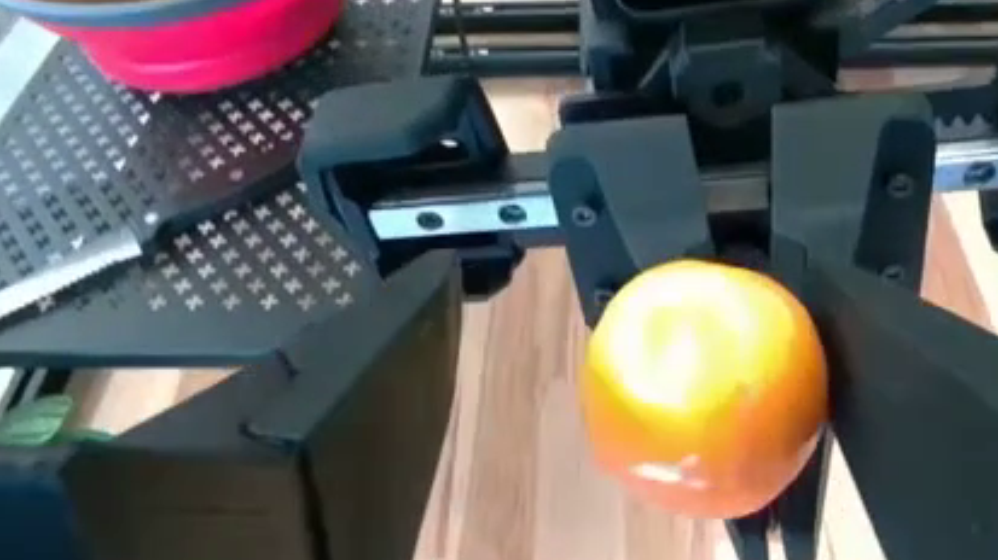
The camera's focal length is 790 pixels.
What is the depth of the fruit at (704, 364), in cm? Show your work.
Physical size ≈ 3.0 cm
Edge pixels: (704, 261), (704, 517)
Apparent size = 517 − 261 = 256 px
Distance = focal length × physical size / apparent size = 790 × 3.0 / 256 = 9.3 cm
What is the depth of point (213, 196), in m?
0.357
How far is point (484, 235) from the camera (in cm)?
20.1
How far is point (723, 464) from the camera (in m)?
0.089
